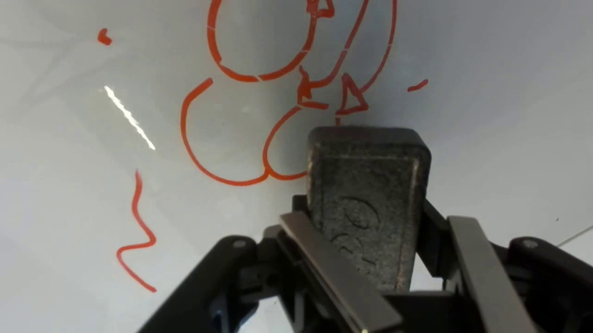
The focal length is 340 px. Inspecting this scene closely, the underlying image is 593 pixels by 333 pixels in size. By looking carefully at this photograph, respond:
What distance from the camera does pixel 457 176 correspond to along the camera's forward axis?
240 mm

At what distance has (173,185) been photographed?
0.176 meters

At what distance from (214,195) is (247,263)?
88mm

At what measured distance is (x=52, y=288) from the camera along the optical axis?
18.2cm

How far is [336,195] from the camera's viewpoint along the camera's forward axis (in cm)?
14.0

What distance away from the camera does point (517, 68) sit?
21.0 centimetres

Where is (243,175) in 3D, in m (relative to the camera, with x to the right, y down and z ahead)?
(-0.030, 0.004, 0.186)

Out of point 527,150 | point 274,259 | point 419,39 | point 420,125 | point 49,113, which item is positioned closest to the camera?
point 274,259

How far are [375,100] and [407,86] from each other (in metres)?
0.021

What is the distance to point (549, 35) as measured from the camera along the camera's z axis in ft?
0.674

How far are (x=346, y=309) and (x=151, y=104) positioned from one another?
12.4 cm

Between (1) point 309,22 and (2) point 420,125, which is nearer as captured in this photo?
(1) point 309,22

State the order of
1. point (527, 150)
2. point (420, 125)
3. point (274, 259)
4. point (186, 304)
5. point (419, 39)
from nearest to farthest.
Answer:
point (186, 304)
point (274, 259)
point (419, 39)
point (420, 125)
point (527, 150)

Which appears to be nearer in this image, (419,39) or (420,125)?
(419,39)

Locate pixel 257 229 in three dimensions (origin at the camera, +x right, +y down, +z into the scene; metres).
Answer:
(-0.025, 0.037, 0.207)

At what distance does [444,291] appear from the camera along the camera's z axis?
96mm

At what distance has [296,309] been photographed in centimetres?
10.8

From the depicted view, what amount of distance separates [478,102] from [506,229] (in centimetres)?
13.8

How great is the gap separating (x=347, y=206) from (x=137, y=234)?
116mm

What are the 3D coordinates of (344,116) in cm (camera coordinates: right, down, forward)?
(2.6, -2.9, 18.9)

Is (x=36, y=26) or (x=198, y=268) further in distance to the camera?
(x=36, y=26)

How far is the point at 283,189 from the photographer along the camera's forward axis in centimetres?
19.9

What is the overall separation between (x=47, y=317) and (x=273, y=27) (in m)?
0.198
